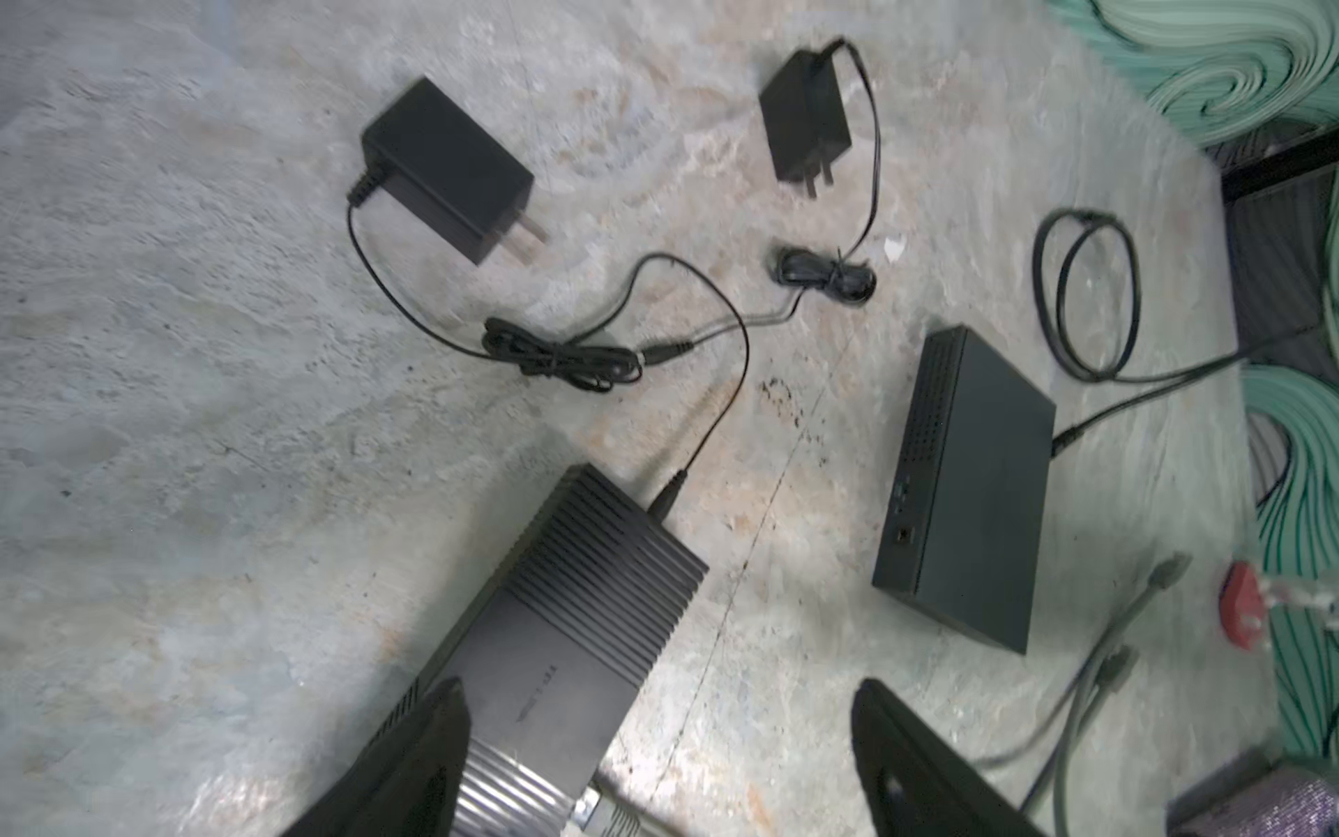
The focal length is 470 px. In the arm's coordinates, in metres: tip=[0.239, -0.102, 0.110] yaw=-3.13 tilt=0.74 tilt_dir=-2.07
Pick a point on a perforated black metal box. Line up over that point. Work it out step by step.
Perforated black metal box: pixel (959, 542)
Spot straight below the gripper: (562, 620)
Offset right in the picture: about 0.221 m
Offset up in the picture: about 0.019 m
Picture right, in the arm's axes = (cos(yaw), sin(yaw)) = (cos(-3.13), sin(-3.13)) = (-1.000, -0.012)
Picture up, in the arm's axes = (-sin(yaw), cos(yaw)) = (0.012, -1.000)
Move = offset right * picture right + offset up * picture up = 0.221 * (-1.000, -0.012) + 0.019 * (0.012, -1.000) = (-0.221, -0.022) m
Target = tip + move = (0.239, -0.102) + (-0.221, -0.022) = (0.018, -0.124) m
Length of the move = sqrt((-0.221)^2 + (-0.022)^2) = 0.222 m
Lined up before the move (within 0.02 m)? 0.222 >= 0.02, so no
